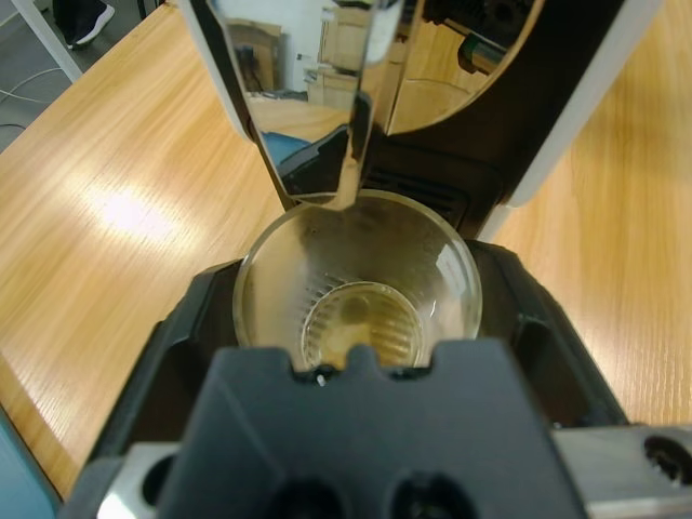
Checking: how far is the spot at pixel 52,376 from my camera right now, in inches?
7.7 in
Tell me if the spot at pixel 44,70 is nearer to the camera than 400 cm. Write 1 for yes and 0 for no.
1
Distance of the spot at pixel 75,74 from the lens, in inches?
48.2 in
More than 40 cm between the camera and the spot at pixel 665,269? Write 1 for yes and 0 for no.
0
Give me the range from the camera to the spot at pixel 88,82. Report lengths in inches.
12.5 in
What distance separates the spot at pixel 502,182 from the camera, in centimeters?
9.1 cm
